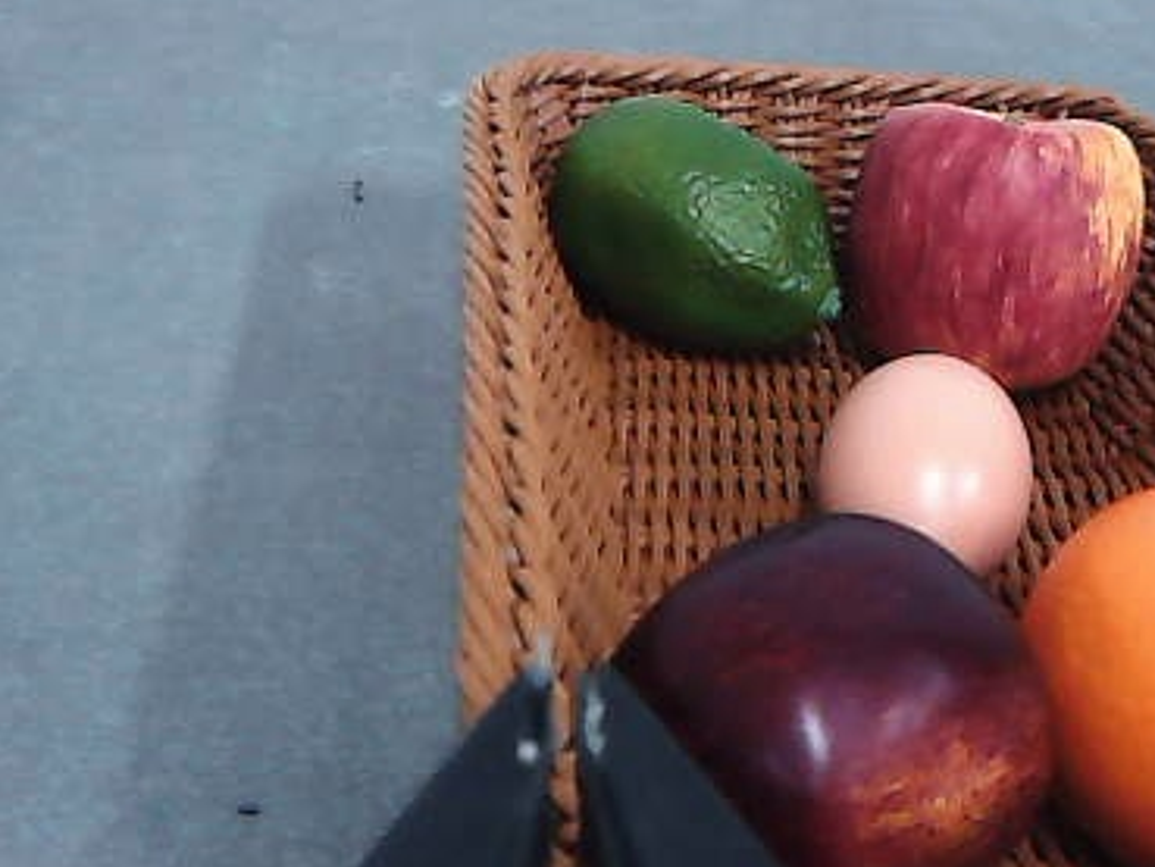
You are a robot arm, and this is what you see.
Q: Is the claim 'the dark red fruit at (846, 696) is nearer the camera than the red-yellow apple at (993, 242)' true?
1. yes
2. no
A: 1. yes
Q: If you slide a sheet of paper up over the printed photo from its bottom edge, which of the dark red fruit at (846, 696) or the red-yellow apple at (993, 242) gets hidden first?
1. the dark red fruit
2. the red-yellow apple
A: 1. the dark red fruit
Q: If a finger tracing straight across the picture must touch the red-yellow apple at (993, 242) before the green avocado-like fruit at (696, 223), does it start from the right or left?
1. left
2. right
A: 2. right
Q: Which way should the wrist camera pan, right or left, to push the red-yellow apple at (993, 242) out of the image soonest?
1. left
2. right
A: 1. left
